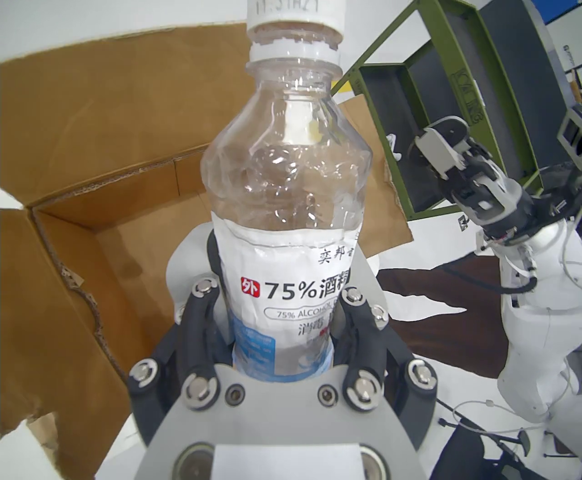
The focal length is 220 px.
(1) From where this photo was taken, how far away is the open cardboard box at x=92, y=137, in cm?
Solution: Approximately 18.6 cm.
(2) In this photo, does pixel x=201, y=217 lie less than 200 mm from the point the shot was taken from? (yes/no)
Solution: no
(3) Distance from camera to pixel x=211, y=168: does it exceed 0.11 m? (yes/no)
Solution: no
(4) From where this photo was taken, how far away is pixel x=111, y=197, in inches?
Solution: Pixel x=111, y=197 sits about 10.4 in away.
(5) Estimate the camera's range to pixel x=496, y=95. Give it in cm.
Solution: 73.5 cm from the camera.
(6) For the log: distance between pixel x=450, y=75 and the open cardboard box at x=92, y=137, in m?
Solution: 0.880 m
